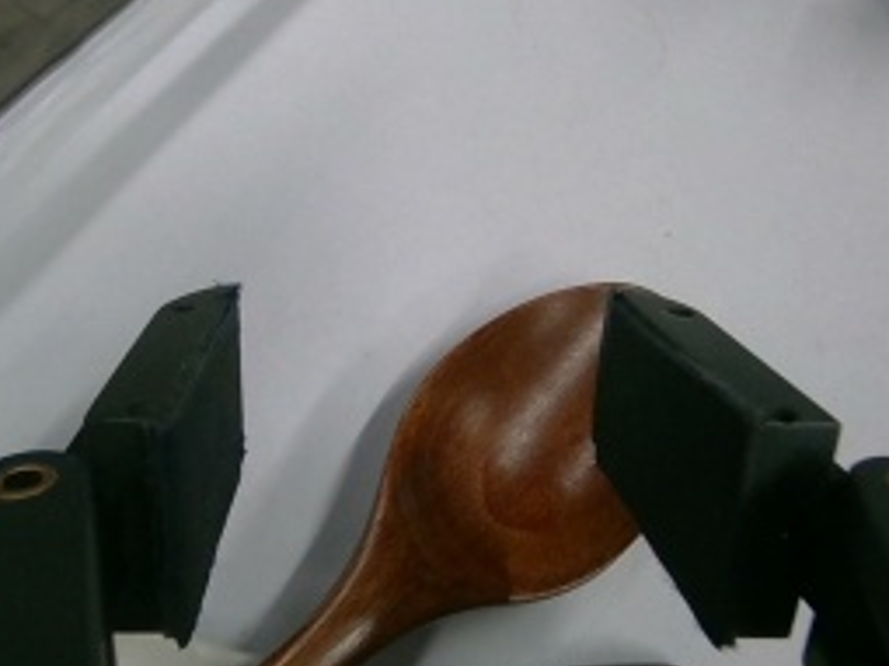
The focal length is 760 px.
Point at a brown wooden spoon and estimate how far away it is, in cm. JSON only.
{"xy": [500, 462], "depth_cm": 10.7}
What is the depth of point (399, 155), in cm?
16.4
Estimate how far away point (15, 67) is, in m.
0.15
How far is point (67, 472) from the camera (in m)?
0.07
